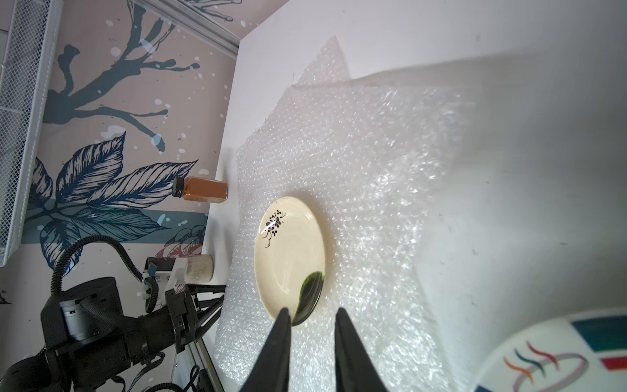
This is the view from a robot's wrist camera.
I'm wondering how far the surface at [112, 186] is from the surface at [236, 25].
(A) 196.7 centimetres
(B) 23.7 centimetres
(C) 97.2 centimetres
(D) 48.0 centimetres
(D)
Need depth of the surface at [236, 25] from the camera.
(A) 30.4 centimetres
(B) 16.4 centimetres
(C) 104.4 centimetres
(D) 56.3 centimetres
(D)
checking depth order, the surface at [396, 279] or the surface at [338, 319] nearer the camera?
(A) the surface at [338, 319]
(B) the surface at [396, 279]
(A)
closest to cam between the surface at [112, 186] and the surface at [565, 185]?
(A) the surface at [112, 186]
(B) the surface at [565, 185]
(B)
Camera distance of the surface at [321, 76]?
(A) 60.1 centimetres
(B) 31.7 centimetres
(B)
